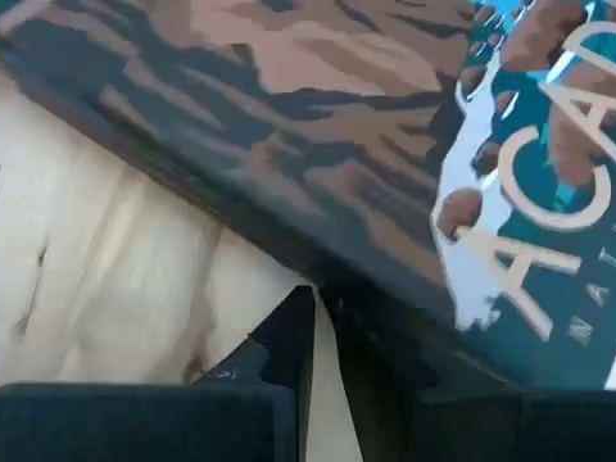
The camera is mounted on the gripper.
Prompt: Looking at this photo, what's the depth of the spot at column 155, row 31? Answer in a sentence.
Response: The camera is 11.0 cm from the spot at column 155, row 31.

Prompt: Tell me the distance from the viewpoint to the spot at column 245, row 157. Tell me briefly.
Response: Looks like 10.1 cm.

Prompt: What's the distance between the spot at column 55, row 348 and the spot at column 551, row 200? Tell me briefly.
Response: Around 13.1 cm, point to point.

